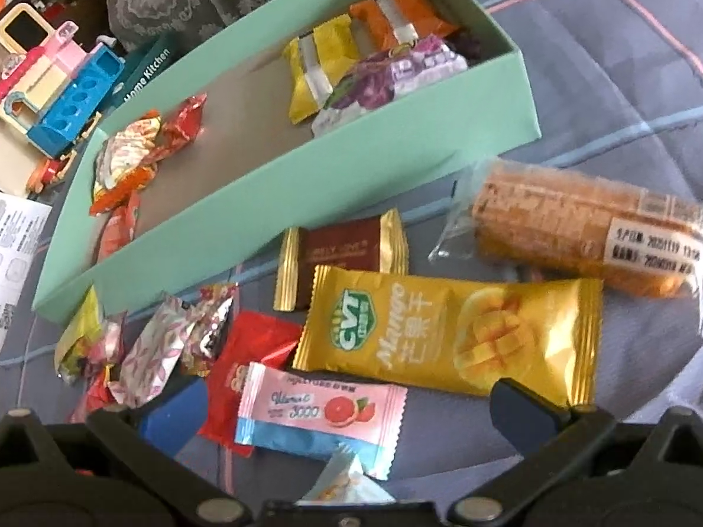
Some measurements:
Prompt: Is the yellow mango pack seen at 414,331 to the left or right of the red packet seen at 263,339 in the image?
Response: Right.

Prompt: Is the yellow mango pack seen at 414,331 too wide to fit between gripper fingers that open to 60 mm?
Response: No.

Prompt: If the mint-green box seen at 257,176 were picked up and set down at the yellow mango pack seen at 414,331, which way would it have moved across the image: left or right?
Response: Right.

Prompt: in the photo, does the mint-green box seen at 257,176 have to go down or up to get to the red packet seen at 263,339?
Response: Down.

